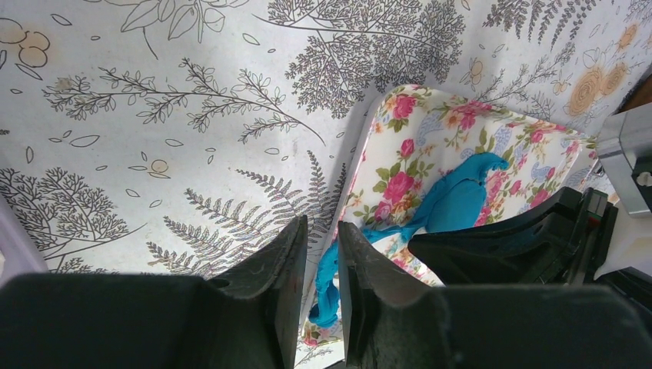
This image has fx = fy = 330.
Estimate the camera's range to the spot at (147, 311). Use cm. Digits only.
3.2
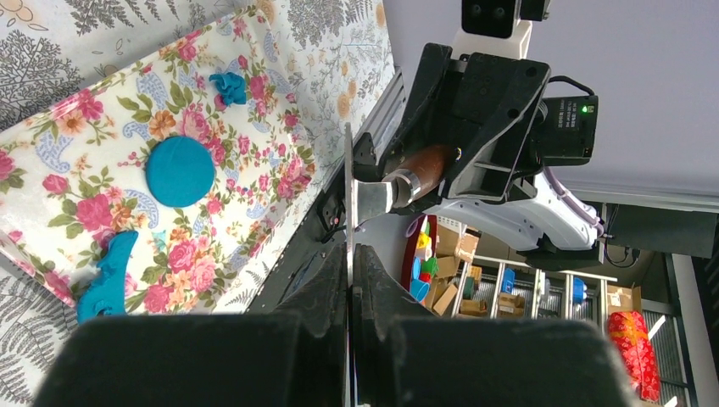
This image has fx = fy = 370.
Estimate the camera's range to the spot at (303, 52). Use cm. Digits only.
46.3
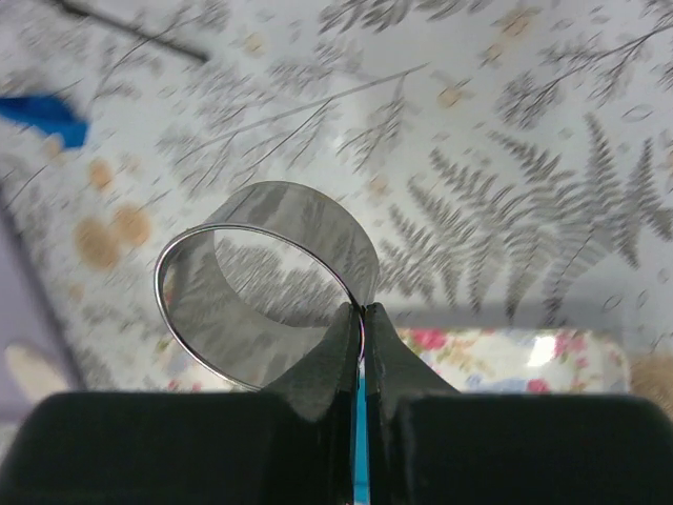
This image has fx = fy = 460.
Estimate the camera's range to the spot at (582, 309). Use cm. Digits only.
22.6
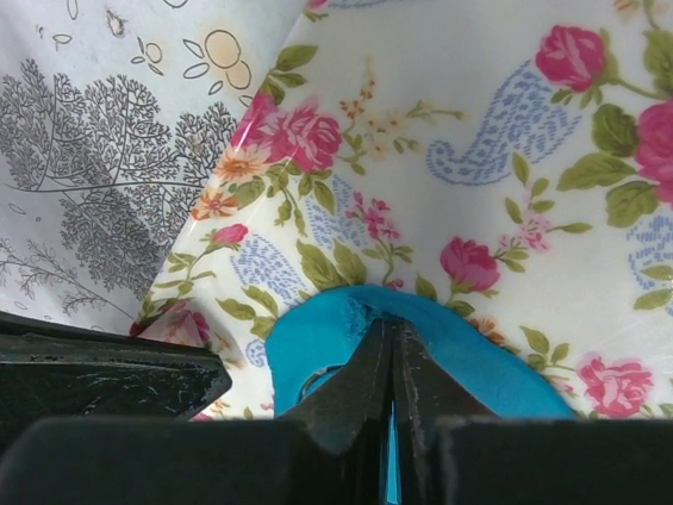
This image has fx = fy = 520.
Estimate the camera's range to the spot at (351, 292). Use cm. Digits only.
15.4
